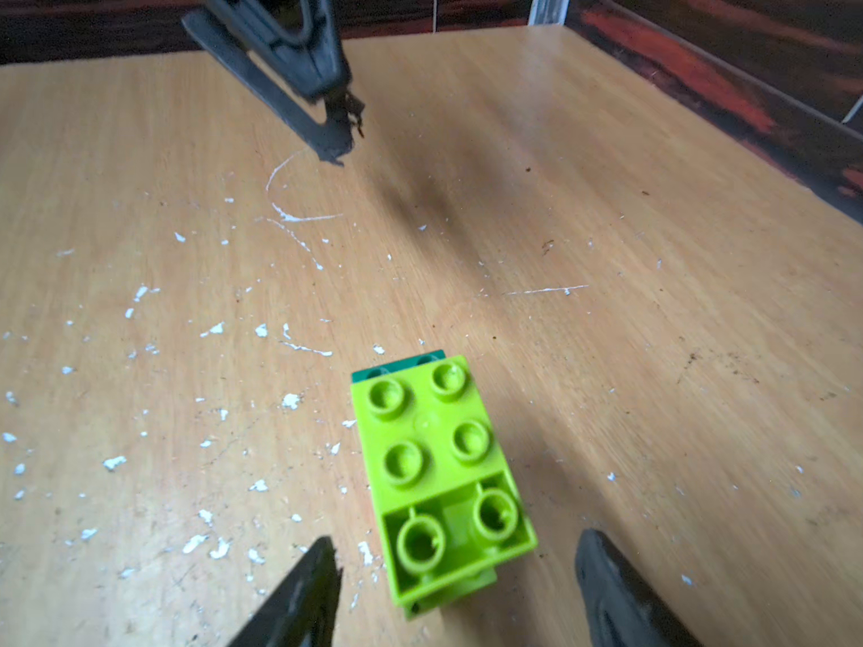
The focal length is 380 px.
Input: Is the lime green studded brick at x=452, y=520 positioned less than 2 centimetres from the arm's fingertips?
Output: Yes.
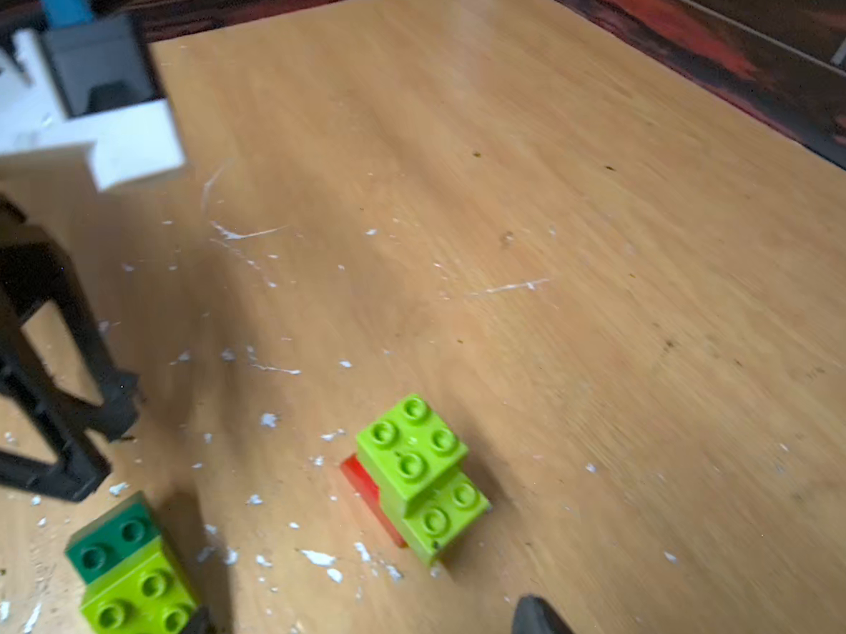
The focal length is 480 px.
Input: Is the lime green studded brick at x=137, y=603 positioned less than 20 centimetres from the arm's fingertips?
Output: Yes.
